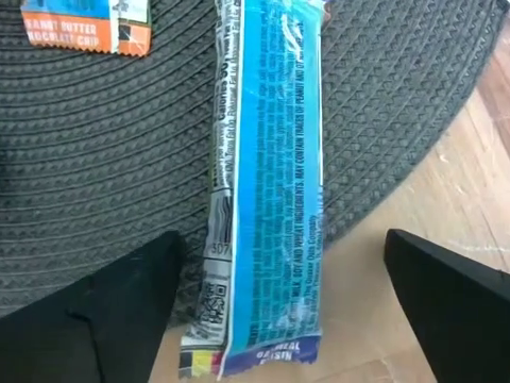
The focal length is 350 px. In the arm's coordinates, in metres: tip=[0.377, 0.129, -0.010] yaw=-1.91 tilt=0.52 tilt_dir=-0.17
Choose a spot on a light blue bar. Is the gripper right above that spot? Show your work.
Light blue bar: at (267, 182)
Spot straight below the gripper: (294, 250)
Offset right in the image ≈ -0.008 m
Offset up in the image ≈ 0.019 m
Image right, in the arm's axes = (cos(yaw), sin(yaw)) = (cos(-1.91), sin(-1.91)) = (-0.333, -0.943)
Image up, in the arm's axes = (-sin(yaw), cos(yaw)) = (0.943, -0.333)
Move = offset right × image right + offset up × image up = -0.008 × (-0.333, -0.943) + 0.019 × (0.943, -0.333) = (0.021, 0.001) m
Goal = tip + move = (0.377, 0.129) + (0.021, 0.001) = (0.398, 0.130) m
Length of the move = √(0.021² + 0.001²) = 0.021 m
Lined up (within 0.02 m)? 0.021 ≥ 0.02, so no
